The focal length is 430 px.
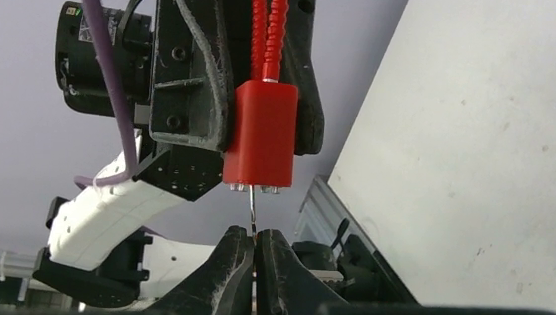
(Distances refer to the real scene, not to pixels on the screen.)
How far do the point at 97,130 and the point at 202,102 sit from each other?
619 mm

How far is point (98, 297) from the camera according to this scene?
46.9 cm

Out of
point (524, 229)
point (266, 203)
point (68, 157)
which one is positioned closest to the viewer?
point (524, 229)

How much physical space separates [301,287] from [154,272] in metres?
0.454

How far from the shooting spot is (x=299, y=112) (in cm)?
14.3

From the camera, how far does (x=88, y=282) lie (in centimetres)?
45.4

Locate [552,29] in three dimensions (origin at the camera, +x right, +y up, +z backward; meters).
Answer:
(0.293, 0.136, -0.476)

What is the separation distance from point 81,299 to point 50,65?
379mm

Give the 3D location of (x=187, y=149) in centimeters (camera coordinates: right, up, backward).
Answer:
(-6.7, 0.6, -31.7)

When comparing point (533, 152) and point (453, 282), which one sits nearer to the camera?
point (533, 152)

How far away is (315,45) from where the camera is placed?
766mm

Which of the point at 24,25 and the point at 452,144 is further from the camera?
the point at 24,25

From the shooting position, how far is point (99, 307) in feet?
1.565

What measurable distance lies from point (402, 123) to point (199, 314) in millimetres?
642

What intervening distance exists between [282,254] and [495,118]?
486 mm

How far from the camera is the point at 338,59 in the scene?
78.8 cm

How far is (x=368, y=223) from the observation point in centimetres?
69.7

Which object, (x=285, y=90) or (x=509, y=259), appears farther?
(x=509, y=259)

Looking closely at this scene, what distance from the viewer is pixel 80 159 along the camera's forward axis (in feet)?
2.407

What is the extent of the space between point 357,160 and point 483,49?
10.95 inches

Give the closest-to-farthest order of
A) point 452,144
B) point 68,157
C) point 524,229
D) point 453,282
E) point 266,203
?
point 524,229
point 453,282
point 452,144
point 68,157
point 266,203

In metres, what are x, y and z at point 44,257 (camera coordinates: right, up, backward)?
(-0.243, -0.104, -0.435)

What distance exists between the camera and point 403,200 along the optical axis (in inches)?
24.86
